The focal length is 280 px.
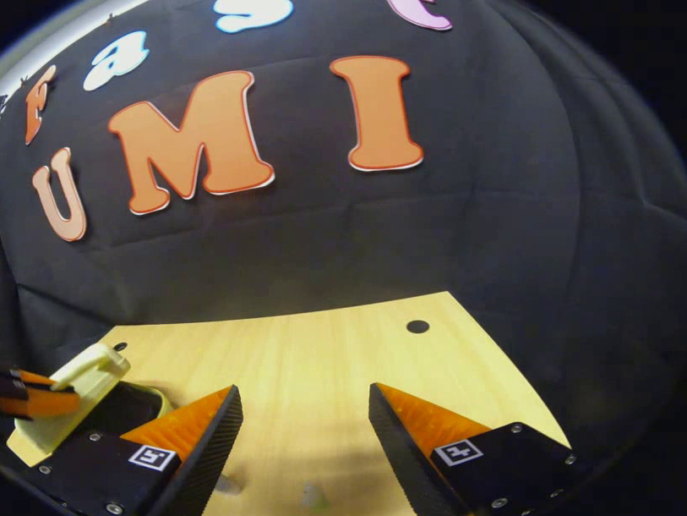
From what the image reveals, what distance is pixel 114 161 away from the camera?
431mm

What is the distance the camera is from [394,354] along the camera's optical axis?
50.6cm

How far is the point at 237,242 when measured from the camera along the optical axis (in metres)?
0.589

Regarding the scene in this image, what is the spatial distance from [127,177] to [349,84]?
1.802 feet

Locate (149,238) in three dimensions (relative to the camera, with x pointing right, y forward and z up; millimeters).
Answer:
(-475, 547, 61)

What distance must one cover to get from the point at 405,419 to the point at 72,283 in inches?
39.52

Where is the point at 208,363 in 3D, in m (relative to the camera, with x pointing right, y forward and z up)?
(-0.296, 0.513, -0.269)

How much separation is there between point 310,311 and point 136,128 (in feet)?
2.261

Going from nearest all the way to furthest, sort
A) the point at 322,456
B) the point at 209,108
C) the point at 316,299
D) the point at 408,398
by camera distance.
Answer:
1. the point at 408,398
2. the point at 322,456
3. the point at 209,108
4. the point at 316,299

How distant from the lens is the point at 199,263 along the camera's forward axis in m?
0.602

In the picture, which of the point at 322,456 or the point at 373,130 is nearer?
the point at 322,456

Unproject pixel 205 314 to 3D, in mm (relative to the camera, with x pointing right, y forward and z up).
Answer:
(-384, 680, -180)

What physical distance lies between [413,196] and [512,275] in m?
0.407

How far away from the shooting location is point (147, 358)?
521 mm

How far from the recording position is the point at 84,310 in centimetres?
59.2

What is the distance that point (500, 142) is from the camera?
535 mm

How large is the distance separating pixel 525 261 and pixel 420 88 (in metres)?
0.583

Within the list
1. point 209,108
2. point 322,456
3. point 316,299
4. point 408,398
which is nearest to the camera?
point 408,398

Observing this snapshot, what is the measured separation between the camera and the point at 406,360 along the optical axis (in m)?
0.479

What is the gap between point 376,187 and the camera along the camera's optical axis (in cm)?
56.8

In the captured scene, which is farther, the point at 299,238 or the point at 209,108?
the point at 299,238

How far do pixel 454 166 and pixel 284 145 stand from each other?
0.380 metres

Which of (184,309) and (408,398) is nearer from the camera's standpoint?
(408,398)
